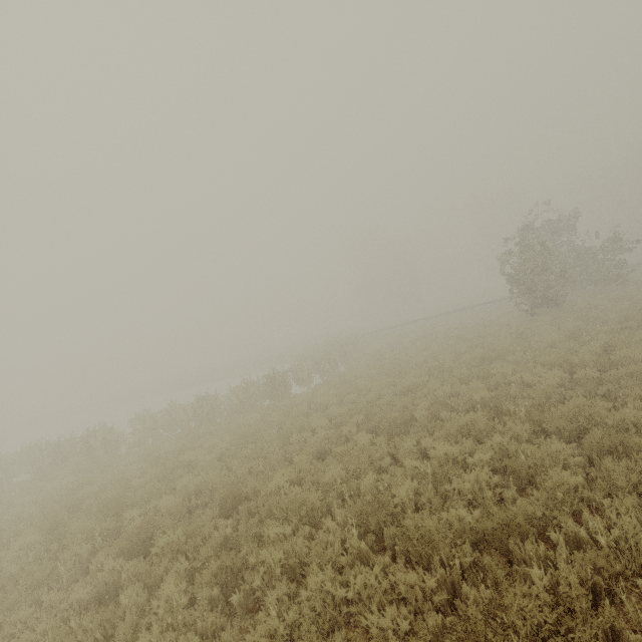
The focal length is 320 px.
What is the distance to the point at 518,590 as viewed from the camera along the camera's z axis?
11.1 ft

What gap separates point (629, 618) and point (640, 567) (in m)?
0.65

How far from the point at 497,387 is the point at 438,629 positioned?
825 cm

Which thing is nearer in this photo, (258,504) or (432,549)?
(432,549)

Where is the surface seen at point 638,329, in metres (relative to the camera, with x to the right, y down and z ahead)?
(11.82, 0.32, 11.95)

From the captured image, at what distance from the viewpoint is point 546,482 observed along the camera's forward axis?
4.97 m

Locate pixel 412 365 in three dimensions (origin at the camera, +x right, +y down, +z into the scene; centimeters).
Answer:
(459, 223, 1606)

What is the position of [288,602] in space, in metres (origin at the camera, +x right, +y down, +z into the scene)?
(-0.43, 3.74, 4.27)

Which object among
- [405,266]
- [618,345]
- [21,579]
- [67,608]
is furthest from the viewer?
[405,266]

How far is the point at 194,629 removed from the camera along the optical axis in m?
4.43

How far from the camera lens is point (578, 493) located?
16.6 ft

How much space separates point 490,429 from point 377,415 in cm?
338

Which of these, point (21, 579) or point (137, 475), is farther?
point (137, 475)

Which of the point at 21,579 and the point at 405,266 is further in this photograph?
the point at 405,266

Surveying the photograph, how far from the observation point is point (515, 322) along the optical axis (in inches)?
730

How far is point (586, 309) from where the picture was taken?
57.8 ft

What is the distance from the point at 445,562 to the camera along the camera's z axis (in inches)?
169

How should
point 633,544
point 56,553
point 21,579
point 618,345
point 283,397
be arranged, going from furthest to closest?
point 283,397, point 618,345, point 56,553, point 21,579, point 633,544

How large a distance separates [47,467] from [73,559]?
12210 mm

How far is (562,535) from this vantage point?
14.0ft
